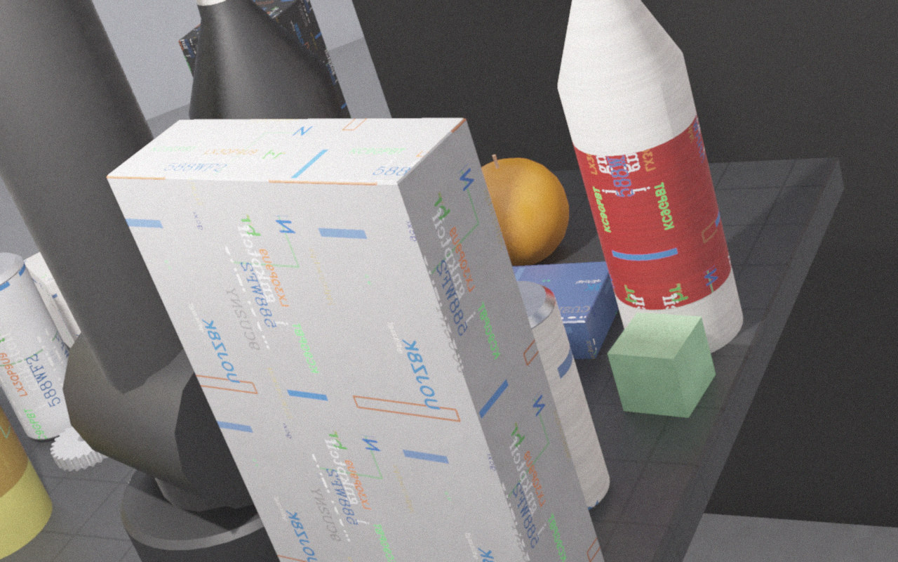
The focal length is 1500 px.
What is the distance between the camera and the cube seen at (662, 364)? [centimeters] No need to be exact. 88 cm
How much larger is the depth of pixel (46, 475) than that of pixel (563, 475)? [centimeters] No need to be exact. 31 cm
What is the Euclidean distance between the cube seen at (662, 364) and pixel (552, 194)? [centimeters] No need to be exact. 23 cm
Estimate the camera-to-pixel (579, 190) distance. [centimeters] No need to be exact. 119 cm
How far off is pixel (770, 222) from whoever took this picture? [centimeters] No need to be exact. 106 cm
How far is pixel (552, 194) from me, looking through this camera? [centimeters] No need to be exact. 107 cm
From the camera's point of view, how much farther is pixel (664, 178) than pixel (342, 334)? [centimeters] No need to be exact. 19 cm
